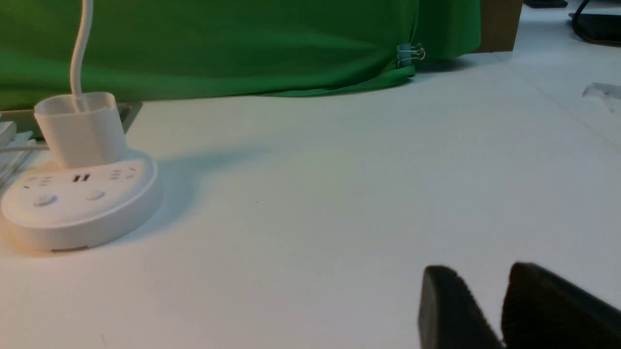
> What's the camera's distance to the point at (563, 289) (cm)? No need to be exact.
Looks like 10 cm.
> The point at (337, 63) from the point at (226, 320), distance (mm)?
That's roughly 440 mm.
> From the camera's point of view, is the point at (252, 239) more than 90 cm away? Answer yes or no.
no
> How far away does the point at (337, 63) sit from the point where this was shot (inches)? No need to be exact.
Approximately 25 in.
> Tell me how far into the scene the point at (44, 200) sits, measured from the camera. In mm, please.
The depth is 374 mm.
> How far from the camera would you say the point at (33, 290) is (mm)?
Estimated at 332 mm.
